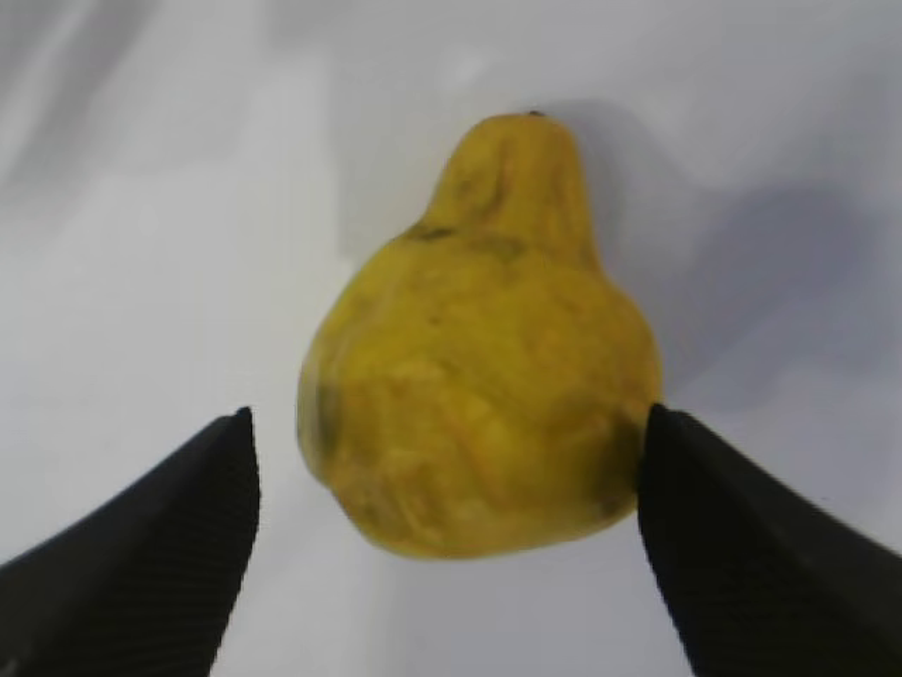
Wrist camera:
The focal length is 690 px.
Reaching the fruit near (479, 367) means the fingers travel 5 mm to the right, 22 mm up and 7 mm back.
